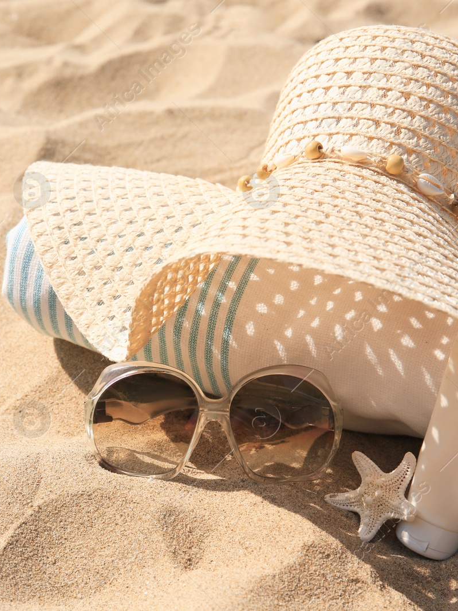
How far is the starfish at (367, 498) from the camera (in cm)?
147.0
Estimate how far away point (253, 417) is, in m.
1.503
